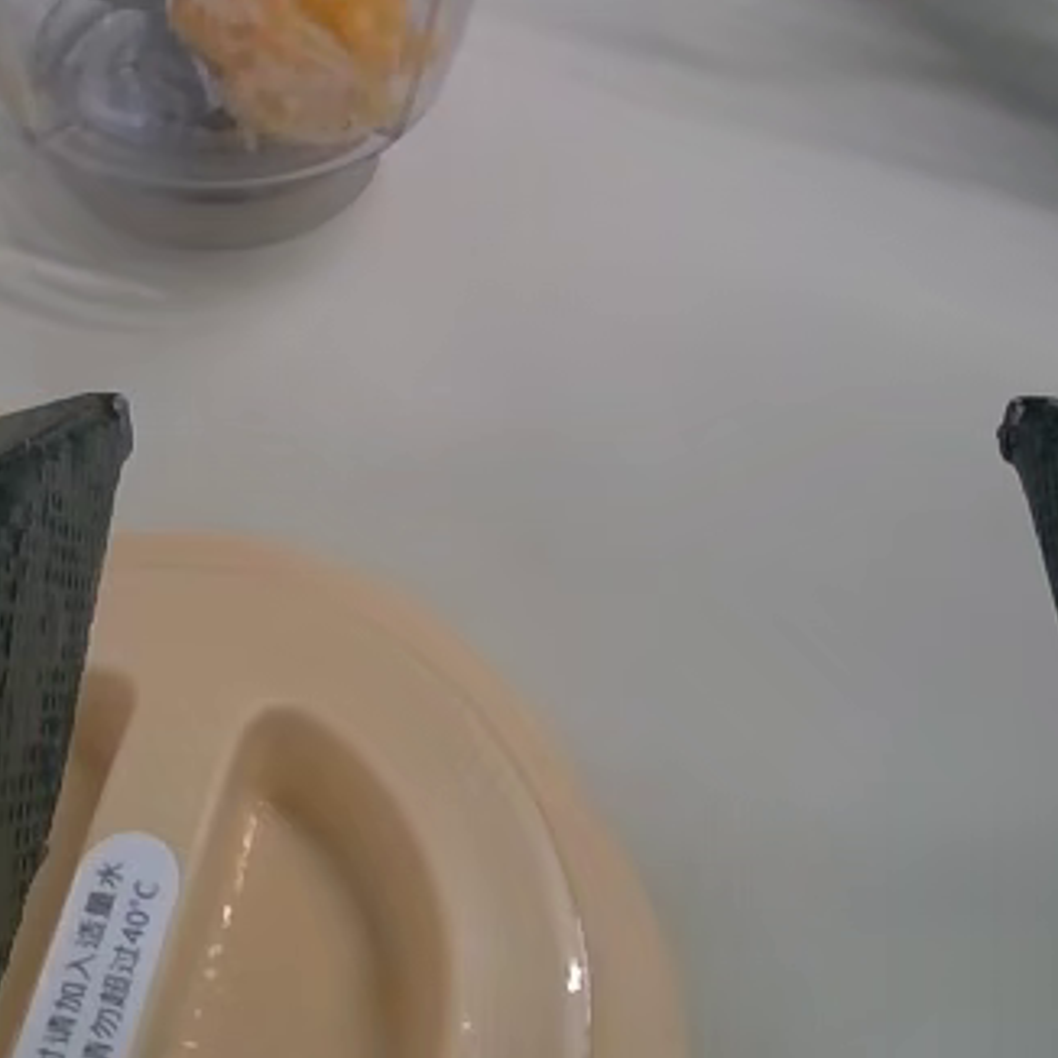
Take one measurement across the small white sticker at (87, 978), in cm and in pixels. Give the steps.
Real span ≈ 1.2 cm
Edge pixels: (47, 964), (145, 998)
Apparent span = √((145 - 47)² + (998 - 964)²) = 104 px
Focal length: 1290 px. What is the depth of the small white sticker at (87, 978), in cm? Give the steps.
Depth = focal length × real span / apparent span = 1290 × 1.2 / 104 = 14.9 cm
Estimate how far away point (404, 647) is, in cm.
18.1
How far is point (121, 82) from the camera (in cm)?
21.6
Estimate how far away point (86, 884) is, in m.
0.150
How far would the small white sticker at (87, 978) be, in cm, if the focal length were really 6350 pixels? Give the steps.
Depth = focal length × real span / apparent span = 6350 × 1.2 / 104 = 73.3 cm
